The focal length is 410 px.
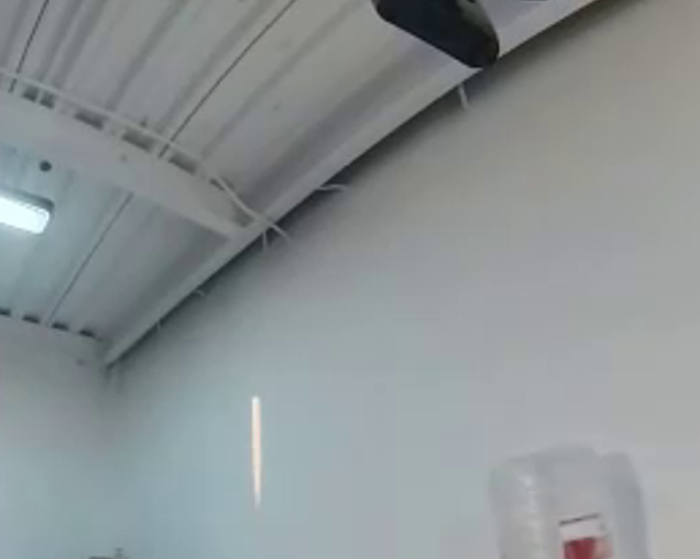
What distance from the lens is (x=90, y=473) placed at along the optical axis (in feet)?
8.397

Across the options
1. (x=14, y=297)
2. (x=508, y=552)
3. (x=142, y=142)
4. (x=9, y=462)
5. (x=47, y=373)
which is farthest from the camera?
(x=47, y=373)

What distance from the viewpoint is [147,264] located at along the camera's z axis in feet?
8.513

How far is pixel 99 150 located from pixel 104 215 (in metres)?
0.613

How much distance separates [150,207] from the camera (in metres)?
2.224

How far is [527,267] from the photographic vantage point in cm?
141.2

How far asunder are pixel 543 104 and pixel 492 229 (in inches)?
21.53

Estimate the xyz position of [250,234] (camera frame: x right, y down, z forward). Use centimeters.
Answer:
(-52.5, -25.8, 225.2)

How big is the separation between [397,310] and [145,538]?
7.211 feet

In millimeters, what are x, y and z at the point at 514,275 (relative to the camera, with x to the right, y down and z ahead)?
(546, -29, 1429)

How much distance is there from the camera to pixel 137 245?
7.949 feet

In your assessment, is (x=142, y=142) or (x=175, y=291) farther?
(x=175, y=291)

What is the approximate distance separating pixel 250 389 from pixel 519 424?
1.301m

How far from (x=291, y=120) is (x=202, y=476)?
1923 mm

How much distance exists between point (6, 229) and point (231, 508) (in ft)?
7.050

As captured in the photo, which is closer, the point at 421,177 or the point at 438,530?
the point at 438,530

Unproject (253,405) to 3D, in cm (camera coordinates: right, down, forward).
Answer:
(-46.8, 62.2, 194.2)

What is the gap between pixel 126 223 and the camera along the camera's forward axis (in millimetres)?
2256

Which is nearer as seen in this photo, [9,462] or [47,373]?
[9,462]

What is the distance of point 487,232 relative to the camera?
1560 millimetres

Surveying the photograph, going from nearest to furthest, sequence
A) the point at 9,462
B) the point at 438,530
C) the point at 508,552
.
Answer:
the point at 508,552
the point at 438,530
the point at 9,462

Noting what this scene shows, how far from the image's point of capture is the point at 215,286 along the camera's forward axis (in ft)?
8.460

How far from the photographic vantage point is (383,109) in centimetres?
185.5
